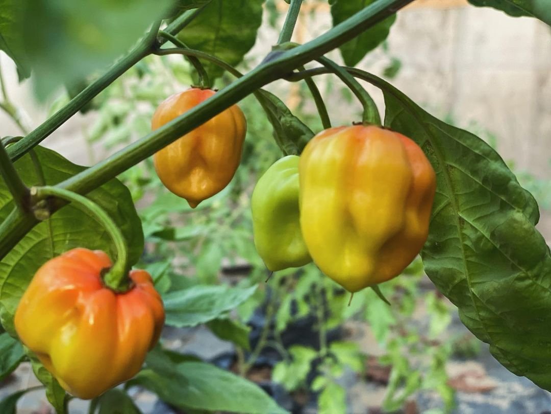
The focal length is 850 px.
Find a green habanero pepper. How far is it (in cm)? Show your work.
Location: (279, 216)
Edge pixels: (277, 160), (280, 270)
Span in pixels = sqrt((280 - 277)^2 + (270 - 160)^2) = 110 px
Actual span ≈ 3.5 cm
Distance = focal length * actual span / span in pixels = 850 * 3.5 / 110 = 27.0 cm
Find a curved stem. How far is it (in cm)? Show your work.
Location: (108, 223)
Edge pixels: (49, 186), (130, 284)
Span in pixels = sqrt((130 - 49)^2 + (284 - 186)^2) = 127 px
Actual span ≈ 3.5 cm
Distance = focal length * actual span / span in pixels = 850 * 3.5 / 127 = 23.4 cm
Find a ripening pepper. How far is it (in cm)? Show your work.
Location: (365, 203)
Edge pixels: (363, 125), (363, 288)
Span in pixels = 288 - 125 = 163 px
Actual span ≈ 4.5 cm
Distance = focal length * actual span / span in pixels = 850 * 4.5 / 163 = 23.5 cm
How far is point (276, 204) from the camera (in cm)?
27.3
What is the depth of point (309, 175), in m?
0.236
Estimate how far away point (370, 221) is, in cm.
23.3
